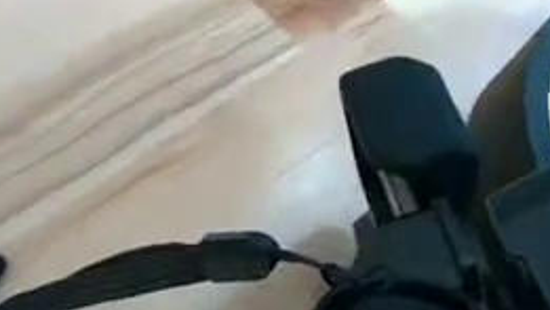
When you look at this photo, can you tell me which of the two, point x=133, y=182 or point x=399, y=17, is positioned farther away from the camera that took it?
Point x=399, y=17, I'd say.
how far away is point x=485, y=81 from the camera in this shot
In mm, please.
About 309 mm from the camera.
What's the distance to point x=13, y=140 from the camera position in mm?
About 231 mm.
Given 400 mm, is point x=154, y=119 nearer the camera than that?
yes
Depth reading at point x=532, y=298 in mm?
About 114 mm.
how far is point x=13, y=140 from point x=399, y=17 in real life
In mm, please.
My estimate is 175 mm.
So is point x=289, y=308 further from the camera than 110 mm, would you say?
yes
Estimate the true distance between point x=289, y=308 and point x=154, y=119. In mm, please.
~82 mm
